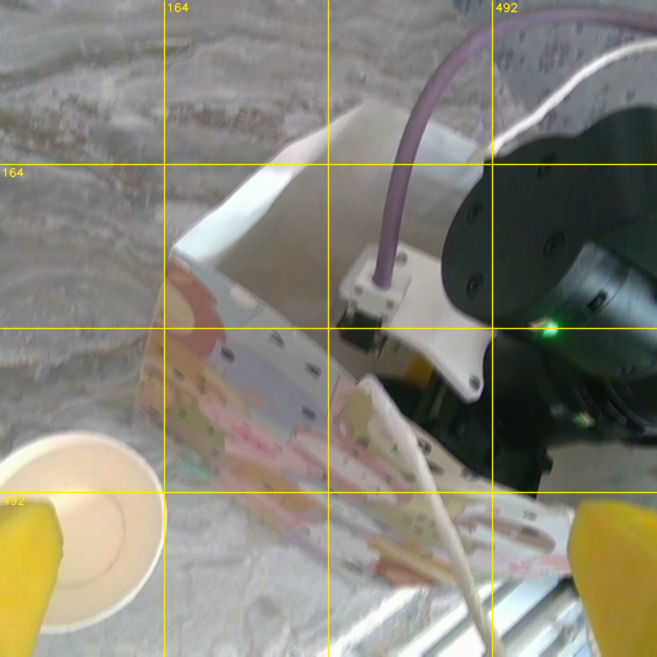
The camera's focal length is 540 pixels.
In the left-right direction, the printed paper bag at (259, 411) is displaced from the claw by 0.024 m to the left.
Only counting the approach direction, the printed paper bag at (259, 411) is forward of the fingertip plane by 0.129 m.
